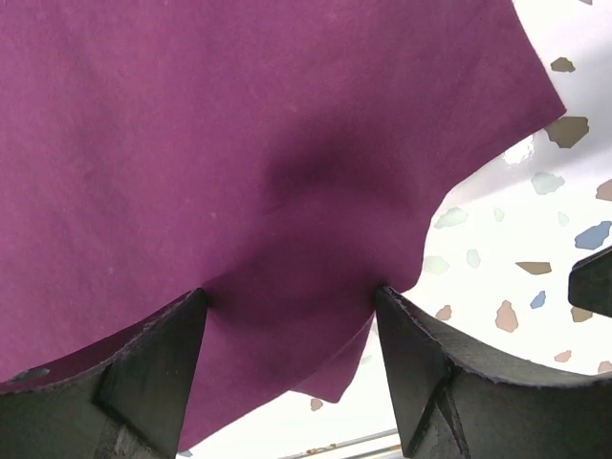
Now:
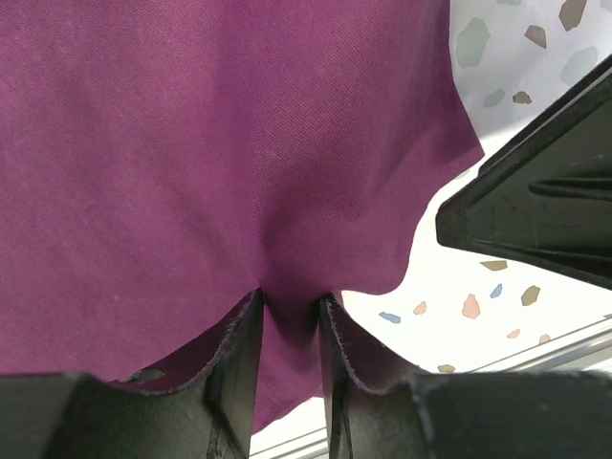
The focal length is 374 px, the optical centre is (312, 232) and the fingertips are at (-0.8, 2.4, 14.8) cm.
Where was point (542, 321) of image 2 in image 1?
[599, 345]
